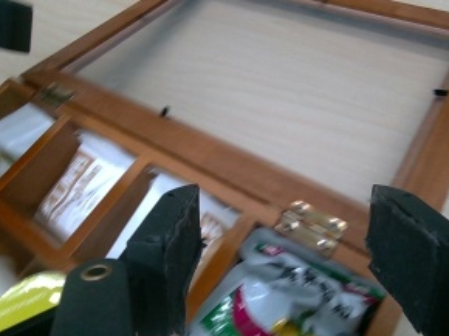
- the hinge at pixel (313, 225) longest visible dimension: 2.5 cm.
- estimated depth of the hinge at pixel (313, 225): 13.4 cm.
